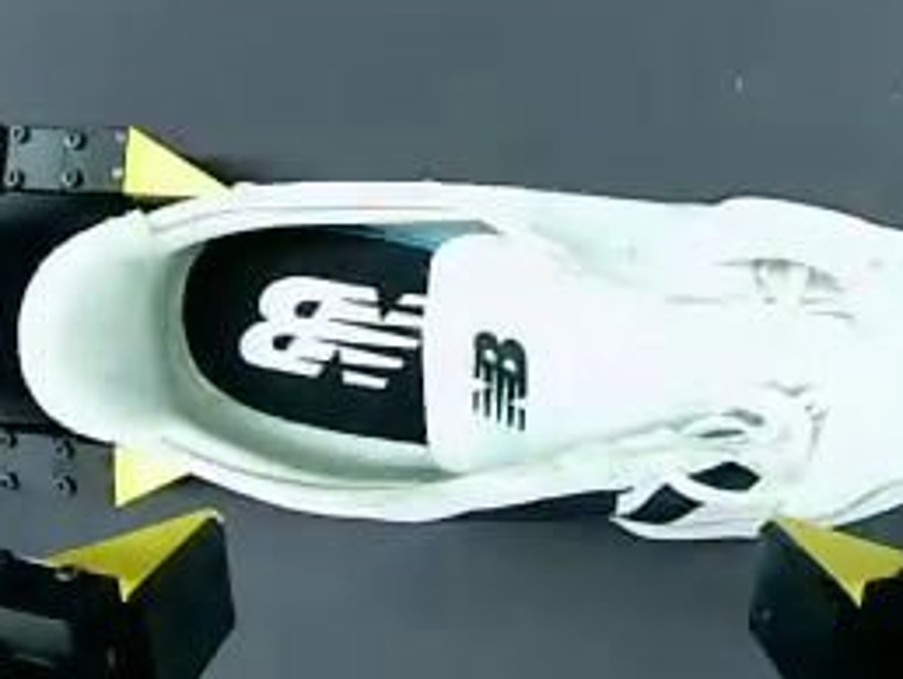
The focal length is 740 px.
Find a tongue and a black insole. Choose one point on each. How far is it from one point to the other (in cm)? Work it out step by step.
Tongue: pixel (554, 358), depth ≈ 15.8 cm
Black insole: pixel (306, 316), depth ≈ 20.5 cm
Offset across the image ≈ 6.7 cm
Depth offset = 20.5 - 15.8 = 4.7 cm
Distance = √(offset across the image² + depth offset²) = √(6.7² + 4.7²) = 8.2 cm
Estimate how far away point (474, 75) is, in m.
0.250
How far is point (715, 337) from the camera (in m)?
0.163
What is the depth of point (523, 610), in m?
0.241
